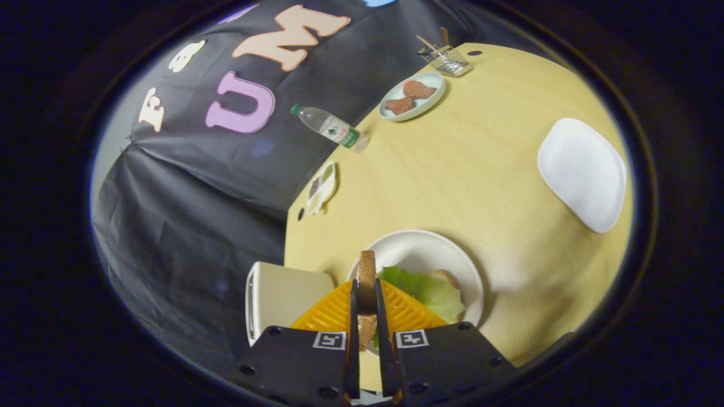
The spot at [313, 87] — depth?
0.536 meters

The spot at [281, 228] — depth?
0.912 meters

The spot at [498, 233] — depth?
0.170 meters

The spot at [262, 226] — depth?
0.843 meters

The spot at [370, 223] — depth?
0.347 meters

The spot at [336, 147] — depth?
0.778 meters

